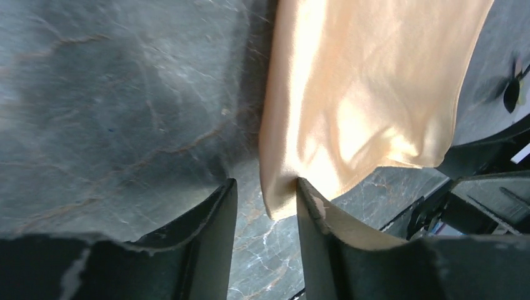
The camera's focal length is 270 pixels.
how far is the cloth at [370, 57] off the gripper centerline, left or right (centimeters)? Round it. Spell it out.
Right by seven centimetres.

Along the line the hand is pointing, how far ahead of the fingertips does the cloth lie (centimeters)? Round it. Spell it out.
Eight centimetres.

